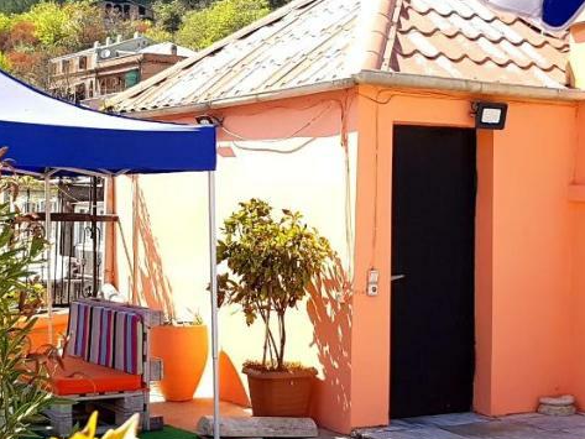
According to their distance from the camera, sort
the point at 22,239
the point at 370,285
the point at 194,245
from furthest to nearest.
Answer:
the point at 194,245 → the point at 370,285 → the point at 22,239

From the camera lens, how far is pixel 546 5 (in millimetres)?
3273

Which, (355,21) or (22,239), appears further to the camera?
(355,21)

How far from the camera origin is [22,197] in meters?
21.5

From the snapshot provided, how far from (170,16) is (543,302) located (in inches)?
2778

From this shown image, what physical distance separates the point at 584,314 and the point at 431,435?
188 cm

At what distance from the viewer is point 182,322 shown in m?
10.2

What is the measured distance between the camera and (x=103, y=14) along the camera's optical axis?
7735 centimetres

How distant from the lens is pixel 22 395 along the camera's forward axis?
3.47 metres

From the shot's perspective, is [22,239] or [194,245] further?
[194,245]

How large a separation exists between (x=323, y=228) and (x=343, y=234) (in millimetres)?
293

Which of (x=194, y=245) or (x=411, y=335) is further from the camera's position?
(x=194, y=245)

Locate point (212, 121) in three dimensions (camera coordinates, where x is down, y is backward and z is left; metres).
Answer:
(-0.94, -9.92, 0.77)

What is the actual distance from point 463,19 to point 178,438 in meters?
4.44

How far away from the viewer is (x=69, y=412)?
7.92m

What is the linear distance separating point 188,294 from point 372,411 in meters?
2.74

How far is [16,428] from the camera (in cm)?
337

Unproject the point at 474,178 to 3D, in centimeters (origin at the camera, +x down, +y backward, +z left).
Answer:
(-35, -880, -154)

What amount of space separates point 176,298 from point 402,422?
9.97 ft

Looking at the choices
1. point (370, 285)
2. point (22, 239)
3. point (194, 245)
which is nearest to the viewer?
point (22, 239)

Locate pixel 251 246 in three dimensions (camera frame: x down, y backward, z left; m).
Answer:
(0.21, -8.24, 0.32)

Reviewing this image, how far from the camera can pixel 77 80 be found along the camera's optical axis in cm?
5709

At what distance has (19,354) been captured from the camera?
352 centimetres
